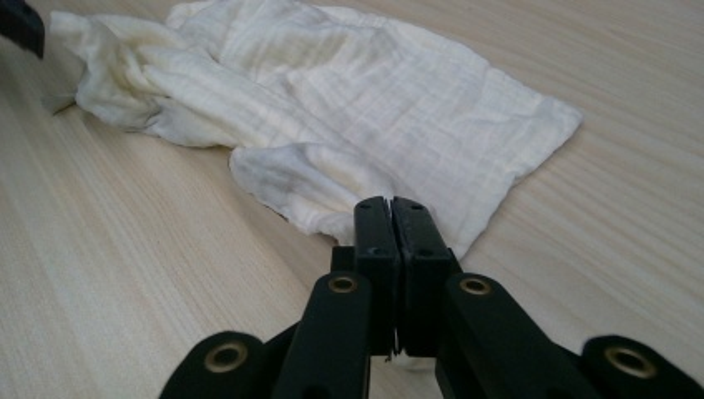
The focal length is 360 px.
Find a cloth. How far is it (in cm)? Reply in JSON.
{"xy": [361, 110], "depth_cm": 19.8}
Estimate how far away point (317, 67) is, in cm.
21.3
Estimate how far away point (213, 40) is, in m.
0.21
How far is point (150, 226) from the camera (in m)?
0.17
